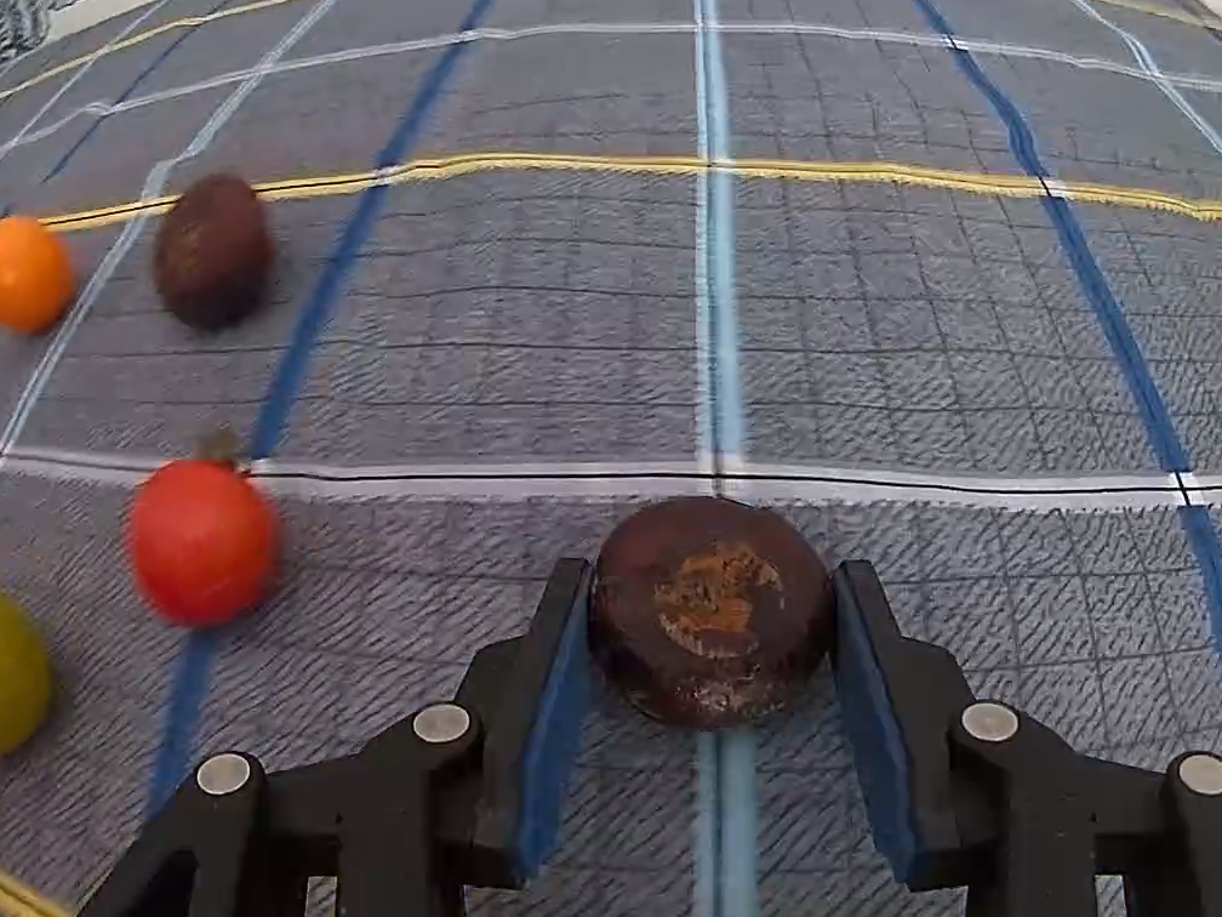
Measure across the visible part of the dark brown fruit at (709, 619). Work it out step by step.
Real size ≈ 3.6 cm
Edge pixels: (700, 728), (720, 497)
Size in the image = √((720 − 700)² + (728 − 497)²) = 232 px
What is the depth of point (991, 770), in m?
0.069
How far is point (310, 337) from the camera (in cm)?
16.8
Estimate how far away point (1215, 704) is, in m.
0.110
